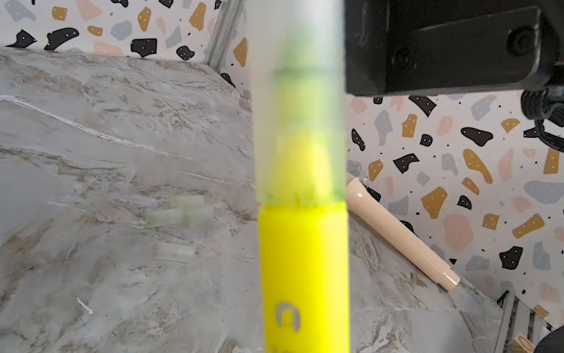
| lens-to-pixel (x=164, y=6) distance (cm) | 77.9 |
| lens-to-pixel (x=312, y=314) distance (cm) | 6.4 |
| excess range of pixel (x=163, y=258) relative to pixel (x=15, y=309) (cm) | 9.4 |
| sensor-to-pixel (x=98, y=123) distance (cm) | 53.3 |
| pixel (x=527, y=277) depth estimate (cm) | 63.9 |
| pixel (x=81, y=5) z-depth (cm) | 67.1 |
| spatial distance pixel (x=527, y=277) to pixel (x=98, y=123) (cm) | 67.7 |
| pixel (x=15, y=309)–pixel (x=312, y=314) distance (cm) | 31.8 |
